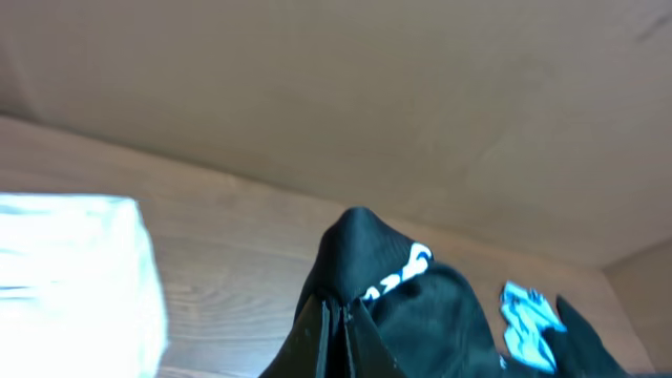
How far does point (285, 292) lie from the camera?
0.62 metres

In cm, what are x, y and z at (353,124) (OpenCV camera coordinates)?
(2.8, -11.7, 60.9)

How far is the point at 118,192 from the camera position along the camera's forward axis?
0.61 metres

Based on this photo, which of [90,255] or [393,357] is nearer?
[393,357]

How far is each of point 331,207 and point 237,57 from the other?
0.39 metres

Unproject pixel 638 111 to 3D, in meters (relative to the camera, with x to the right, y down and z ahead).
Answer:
(0.509, -0.133, 0.569)

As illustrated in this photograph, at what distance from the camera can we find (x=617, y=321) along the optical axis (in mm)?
926

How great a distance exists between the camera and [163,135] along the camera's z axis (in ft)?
2.14

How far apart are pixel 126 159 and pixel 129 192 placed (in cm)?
8.1

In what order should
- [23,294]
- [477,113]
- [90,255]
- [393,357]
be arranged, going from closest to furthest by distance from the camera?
[393,357]
[23,294]
[90,255]
[477,113]

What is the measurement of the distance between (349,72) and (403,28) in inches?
4.05

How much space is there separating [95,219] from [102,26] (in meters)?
0.28

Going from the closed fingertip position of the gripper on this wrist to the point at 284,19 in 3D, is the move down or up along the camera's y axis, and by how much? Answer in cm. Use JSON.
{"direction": "up", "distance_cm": 26.9}

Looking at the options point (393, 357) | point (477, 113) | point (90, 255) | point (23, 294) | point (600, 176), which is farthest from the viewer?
point (600, 176)

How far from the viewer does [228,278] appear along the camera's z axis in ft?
1.96

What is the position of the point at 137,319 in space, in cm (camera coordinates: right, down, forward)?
(-27.1, 17.5, 45.6)

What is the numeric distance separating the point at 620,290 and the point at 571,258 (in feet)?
0.58

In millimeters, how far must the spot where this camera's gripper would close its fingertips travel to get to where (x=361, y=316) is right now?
20

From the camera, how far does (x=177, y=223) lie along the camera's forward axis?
62.1cm

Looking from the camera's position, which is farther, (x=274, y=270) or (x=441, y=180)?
(x=441, y=180)

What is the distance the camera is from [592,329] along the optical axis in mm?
842

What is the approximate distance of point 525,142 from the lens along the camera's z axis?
63.1 cm

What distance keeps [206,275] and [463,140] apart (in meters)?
0.52

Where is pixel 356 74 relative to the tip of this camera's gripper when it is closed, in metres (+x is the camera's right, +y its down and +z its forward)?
(0.030, -0.215, 0.435)

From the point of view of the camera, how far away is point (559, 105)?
1.850 ft

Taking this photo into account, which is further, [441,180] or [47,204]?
[441,180]

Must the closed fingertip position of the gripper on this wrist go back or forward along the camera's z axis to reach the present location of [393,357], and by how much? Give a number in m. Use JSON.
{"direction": "back", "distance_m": 0.035}
